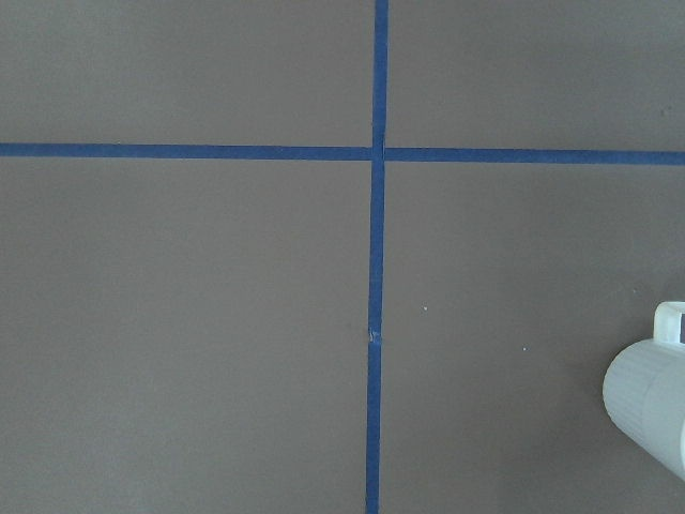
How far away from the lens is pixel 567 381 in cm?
36.8

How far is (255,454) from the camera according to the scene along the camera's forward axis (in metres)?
0.375

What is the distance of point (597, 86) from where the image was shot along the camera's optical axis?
14.14 inches

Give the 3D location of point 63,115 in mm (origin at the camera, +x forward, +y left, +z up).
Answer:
(369, 208, 108)

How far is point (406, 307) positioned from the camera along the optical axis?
369mm

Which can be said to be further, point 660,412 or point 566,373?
point 566,373

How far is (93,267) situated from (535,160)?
336 mm

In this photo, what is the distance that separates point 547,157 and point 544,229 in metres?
0.052

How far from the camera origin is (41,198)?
371 millimetres

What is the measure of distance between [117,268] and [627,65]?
15.82 inches

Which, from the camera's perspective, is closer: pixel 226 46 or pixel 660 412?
pixel 660 412

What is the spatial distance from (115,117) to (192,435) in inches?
9.61

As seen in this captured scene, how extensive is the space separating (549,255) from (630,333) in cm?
8.4

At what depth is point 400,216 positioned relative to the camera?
0.366m

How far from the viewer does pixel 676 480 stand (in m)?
0.370

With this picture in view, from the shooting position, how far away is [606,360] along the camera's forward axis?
0.367 m

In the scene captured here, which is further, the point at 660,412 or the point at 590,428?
the point at 590,428

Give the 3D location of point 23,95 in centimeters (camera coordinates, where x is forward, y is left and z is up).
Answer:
(36.9, 23.8, 12.2)

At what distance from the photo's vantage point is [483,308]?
1.205 ft

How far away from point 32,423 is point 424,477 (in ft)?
0.983

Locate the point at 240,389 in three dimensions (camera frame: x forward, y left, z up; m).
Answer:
(0.373, 0.077, -0.097)
